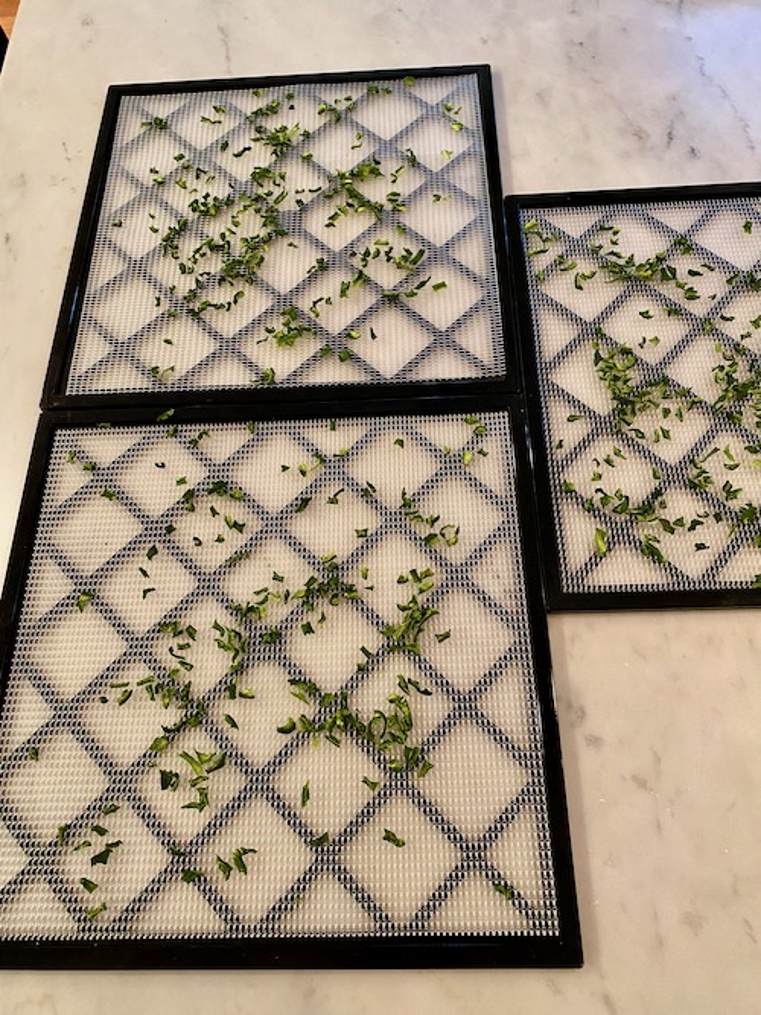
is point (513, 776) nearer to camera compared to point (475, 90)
yes
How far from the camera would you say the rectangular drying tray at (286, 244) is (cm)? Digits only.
87.3
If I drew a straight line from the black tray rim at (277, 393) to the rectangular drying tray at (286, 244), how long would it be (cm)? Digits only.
14.8
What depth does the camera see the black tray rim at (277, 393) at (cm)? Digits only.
81.7
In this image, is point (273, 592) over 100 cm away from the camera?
no
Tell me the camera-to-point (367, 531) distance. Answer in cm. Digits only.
77.0
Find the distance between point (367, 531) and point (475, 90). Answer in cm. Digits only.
44.9
